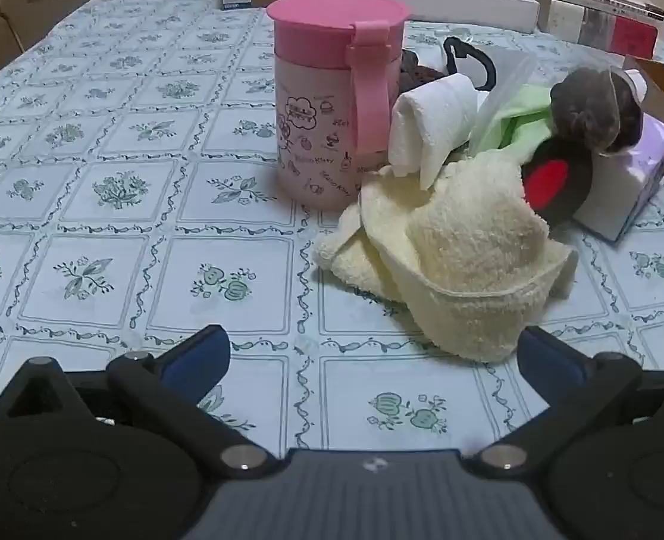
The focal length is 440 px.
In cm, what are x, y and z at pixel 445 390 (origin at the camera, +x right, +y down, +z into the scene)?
(5.7, 6.3, 21.6)

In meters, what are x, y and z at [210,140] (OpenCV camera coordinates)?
(-0.106, -0.108, 0.360)

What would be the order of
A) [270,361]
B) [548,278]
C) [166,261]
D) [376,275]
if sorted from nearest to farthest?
[548,278] → [270,361] → [376,275] → [166,261]

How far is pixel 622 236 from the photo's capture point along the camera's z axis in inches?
11.19

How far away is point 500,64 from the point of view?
33.3 centimetres

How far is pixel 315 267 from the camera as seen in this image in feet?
0.893

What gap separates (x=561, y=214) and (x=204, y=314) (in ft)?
0.718

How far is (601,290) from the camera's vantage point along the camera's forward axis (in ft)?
0.837

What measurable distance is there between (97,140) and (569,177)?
0.392m

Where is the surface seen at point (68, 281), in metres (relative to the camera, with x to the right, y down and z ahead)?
(-0.175, 0.012, 0.256)

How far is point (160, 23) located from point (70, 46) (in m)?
0.151

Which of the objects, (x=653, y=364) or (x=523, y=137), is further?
(x=523, y=137)

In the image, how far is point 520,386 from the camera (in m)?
0.215

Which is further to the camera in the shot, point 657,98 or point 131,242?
point 657,98

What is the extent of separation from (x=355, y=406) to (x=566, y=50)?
2.093 ft

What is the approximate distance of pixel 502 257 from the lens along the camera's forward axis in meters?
0.195

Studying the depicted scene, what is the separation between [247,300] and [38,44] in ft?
2.087

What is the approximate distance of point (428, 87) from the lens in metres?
0.250

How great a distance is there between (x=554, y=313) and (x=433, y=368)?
89mm

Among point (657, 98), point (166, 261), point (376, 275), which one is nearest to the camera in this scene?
point (376, 275)

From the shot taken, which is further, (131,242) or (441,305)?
(131,242)

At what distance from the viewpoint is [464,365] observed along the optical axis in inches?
8.92

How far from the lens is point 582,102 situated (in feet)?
0.758
